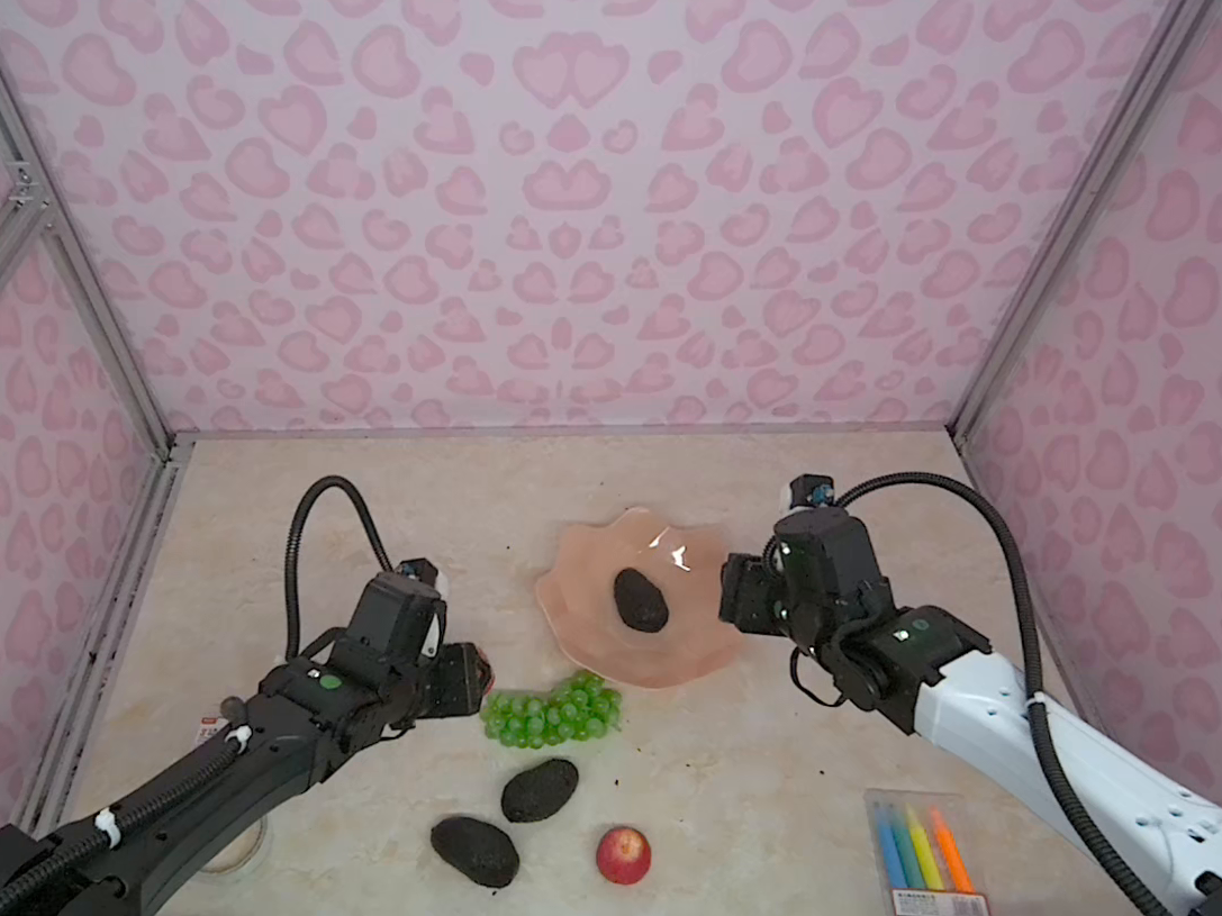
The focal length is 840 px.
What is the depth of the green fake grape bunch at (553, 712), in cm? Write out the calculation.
Opposite edges: (483, 727), (623, 696)
True size ≈ 15.8 cm
Apparent size = √((623 - 483)² + (727 - 696)²) = 143 px
Depth = focal length · true size / apparent size = 840 · 15.8 / 143 = 92.8 cm
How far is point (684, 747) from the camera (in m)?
0.92
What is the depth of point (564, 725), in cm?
89.2
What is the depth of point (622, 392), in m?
1.22
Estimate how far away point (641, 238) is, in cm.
103.6
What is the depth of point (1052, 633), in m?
1.07
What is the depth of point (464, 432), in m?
1.26
